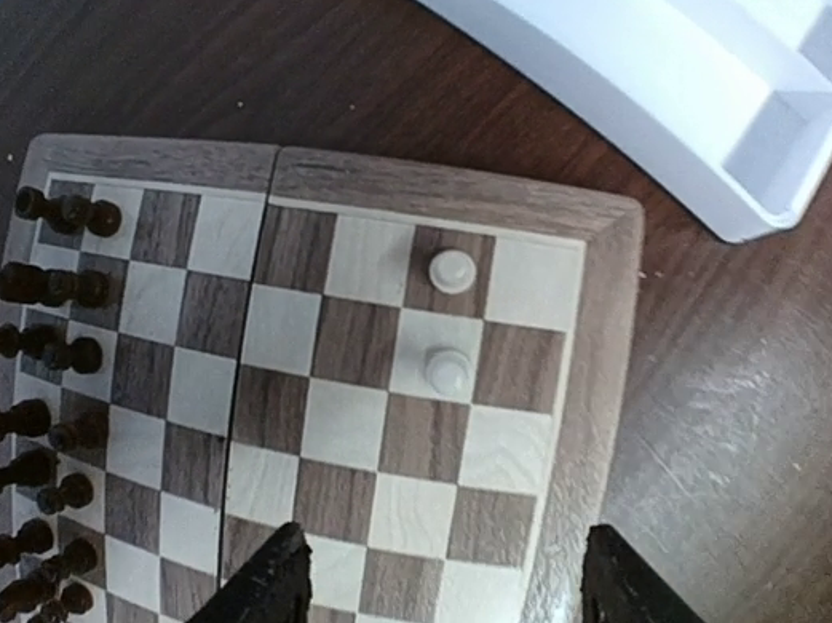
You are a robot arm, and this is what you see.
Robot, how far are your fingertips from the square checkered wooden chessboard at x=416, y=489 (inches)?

around 3.8 inches

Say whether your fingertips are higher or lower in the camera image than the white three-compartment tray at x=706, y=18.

lower

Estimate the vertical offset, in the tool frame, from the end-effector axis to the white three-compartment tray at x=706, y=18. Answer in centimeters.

10.9 centimeters up

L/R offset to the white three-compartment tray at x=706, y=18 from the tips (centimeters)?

12.3 centimeters right

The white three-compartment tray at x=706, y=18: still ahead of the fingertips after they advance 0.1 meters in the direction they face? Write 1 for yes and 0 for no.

1

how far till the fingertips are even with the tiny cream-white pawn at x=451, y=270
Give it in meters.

around 0.107 meters

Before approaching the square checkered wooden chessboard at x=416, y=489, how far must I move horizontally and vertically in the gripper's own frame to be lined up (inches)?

0.5 inches left and 2.4 inches down

